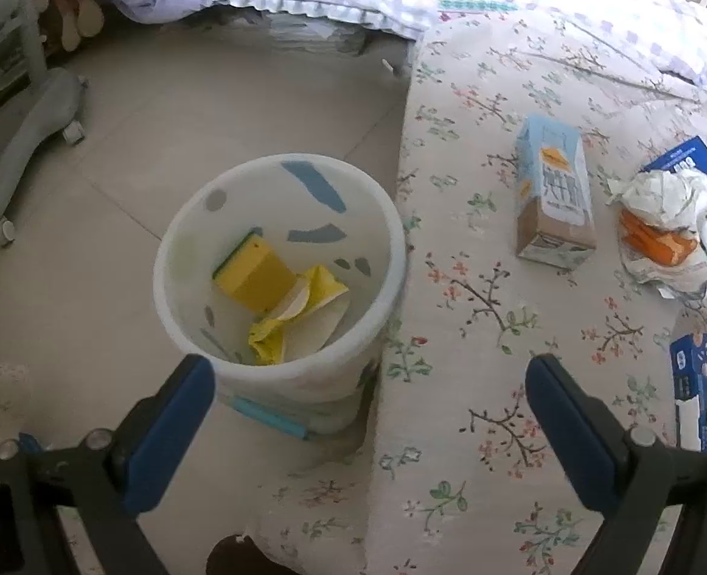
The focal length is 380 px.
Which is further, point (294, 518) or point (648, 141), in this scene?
point (648, 141)

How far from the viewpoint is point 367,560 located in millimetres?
171

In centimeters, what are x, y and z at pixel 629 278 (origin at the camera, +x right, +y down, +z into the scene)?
(21.2, -0.2, 23.2)

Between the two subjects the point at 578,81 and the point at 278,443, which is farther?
the point at 278,443

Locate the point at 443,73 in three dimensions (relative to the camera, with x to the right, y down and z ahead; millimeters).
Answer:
(93, -220, 334)

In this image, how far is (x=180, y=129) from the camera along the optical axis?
73.3cm

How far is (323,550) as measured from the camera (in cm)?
21.3

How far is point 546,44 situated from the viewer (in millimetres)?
333

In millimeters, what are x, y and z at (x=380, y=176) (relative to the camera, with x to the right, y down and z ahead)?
(50, -207, 681)

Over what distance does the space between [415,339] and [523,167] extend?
15.3 centimetres

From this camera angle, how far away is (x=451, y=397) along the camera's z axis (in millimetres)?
205

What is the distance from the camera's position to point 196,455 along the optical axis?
1.528 feet

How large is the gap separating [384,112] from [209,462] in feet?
2.465

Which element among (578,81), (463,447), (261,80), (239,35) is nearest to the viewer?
(463,447)

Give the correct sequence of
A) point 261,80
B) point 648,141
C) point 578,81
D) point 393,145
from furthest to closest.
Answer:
point 261,80, point 393,145, point 578,81, point 648,141

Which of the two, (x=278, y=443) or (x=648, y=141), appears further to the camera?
(x=278, y=443)

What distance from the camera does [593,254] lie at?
0.241m

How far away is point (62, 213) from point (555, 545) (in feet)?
3.092

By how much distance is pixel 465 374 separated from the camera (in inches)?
8.24

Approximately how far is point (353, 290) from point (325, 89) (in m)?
0.615

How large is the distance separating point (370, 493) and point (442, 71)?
0.380 m

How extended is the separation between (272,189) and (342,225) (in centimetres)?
7.3

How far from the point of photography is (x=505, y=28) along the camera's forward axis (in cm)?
34.2
